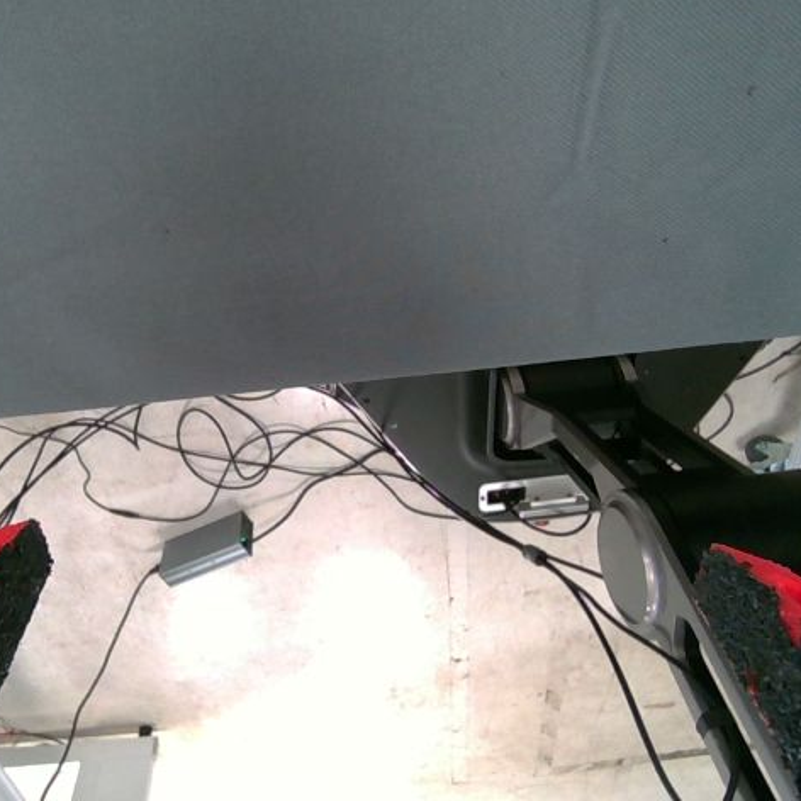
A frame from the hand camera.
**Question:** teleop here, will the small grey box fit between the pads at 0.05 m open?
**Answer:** no

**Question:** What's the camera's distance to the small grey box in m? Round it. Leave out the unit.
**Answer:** 1.5

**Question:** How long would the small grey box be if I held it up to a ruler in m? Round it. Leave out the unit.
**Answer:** 0.2

